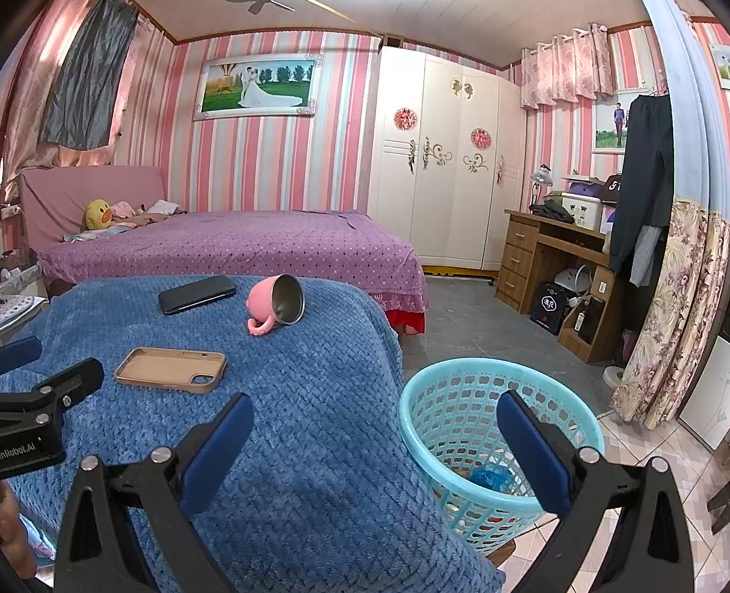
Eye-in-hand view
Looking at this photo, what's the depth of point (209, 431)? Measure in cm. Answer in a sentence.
Looking through the camera, point (209, 431) is about 7.2 cm away.
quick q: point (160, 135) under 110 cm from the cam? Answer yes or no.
No
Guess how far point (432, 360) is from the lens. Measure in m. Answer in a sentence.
Point (432, 360) has a depth from the camera of 1.340 m.
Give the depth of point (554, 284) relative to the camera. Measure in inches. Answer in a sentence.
Seen from the camera, point (554, 284) lies at a depth of 70.0 in.
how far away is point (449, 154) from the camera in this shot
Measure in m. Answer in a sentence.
Point (449, 154) lies at roughly 2.413 m from the camera.
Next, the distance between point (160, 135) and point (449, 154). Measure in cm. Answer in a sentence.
The vector from point (160, 135) to point (449, 154) has a length of 308.5 cm.
